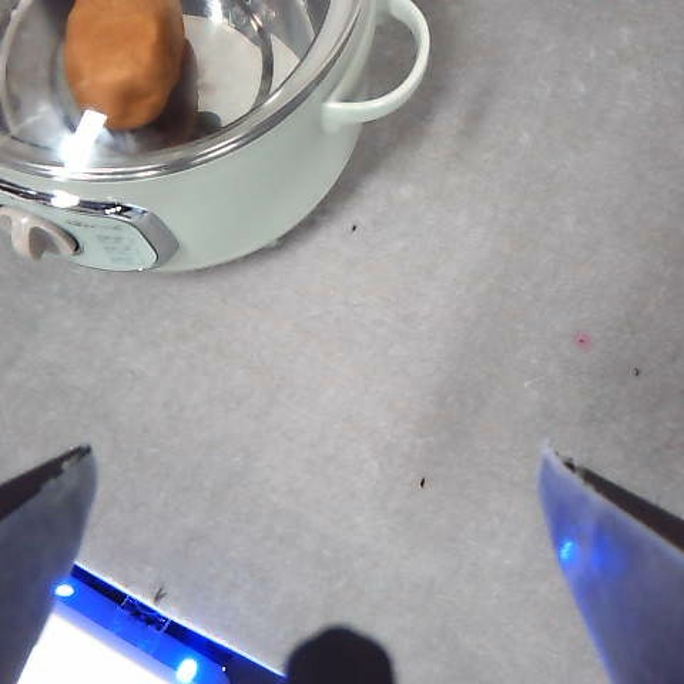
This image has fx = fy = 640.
- Assuming the axes x right, y down, z forward, what is the location of the knob in cm relative to the camera?
= (-14.4, -5.1, 31.6)
